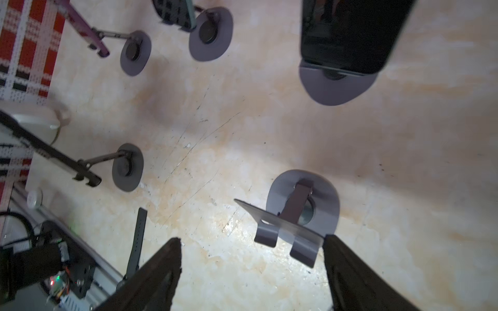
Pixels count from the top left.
The phone seen at x=350, y=31 sits 0.157 m from the gripper's fingertips.
